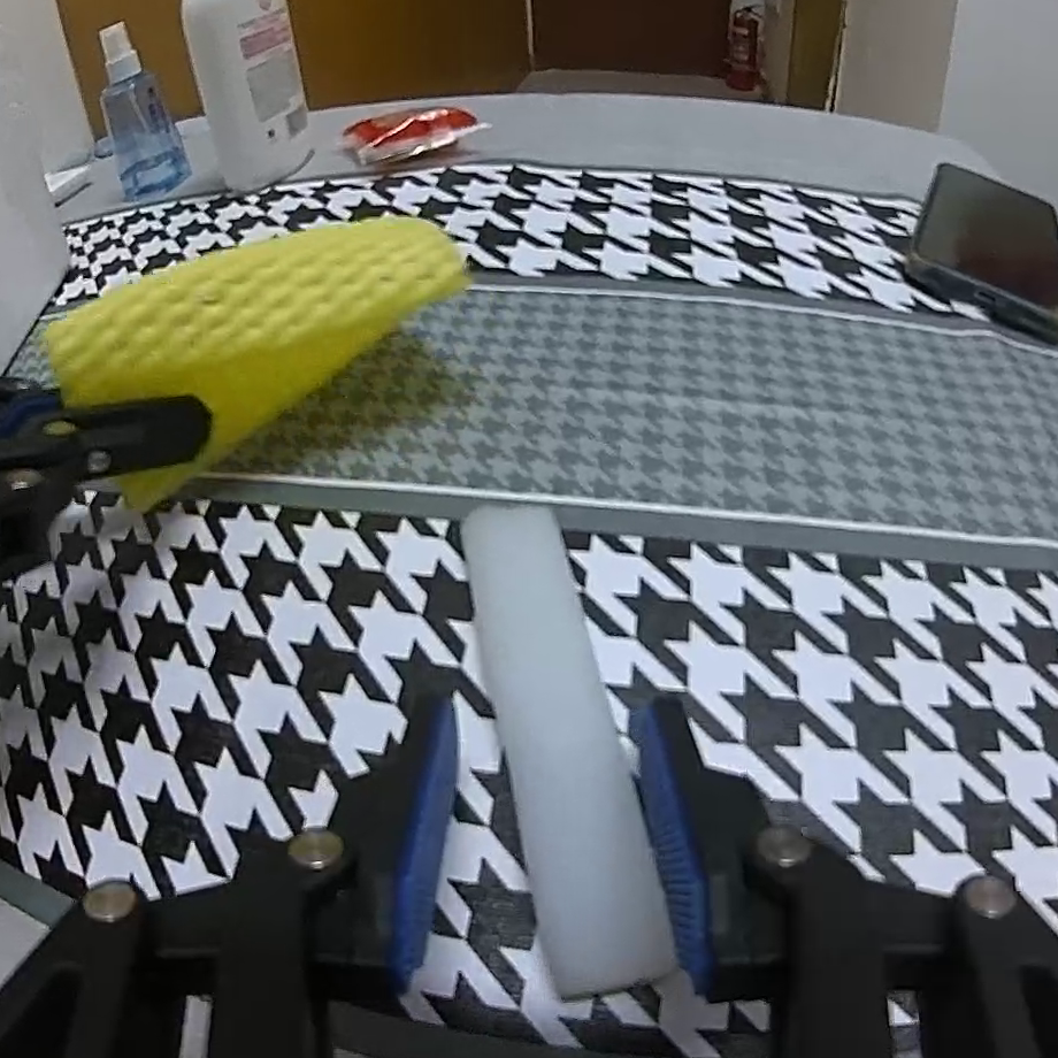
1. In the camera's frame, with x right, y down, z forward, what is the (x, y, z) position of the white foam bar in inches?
(0.0, 1.0, 5.2)
